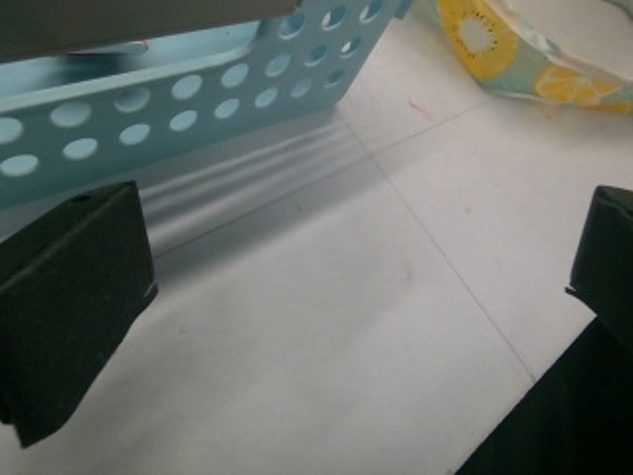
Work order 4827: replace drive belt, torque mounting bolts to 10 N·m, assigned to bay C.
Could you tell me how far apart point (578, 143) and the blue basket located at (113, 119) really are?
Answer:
8.9 inches
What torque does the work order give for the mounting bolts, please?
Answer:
10 N·m
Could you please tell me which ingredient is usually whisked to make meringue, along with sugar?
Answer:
Egg whites
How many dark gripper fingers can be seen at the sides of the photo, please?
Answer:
There are two dark gripper fingers.
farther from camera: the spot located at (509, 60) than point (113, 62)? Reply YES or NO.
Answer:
YES
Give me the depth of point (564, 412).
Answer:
6.0 inches
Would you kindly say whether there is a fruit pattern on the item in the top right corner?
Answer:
Yes, there is.
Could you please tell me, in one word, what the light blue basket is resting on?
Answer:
Surface
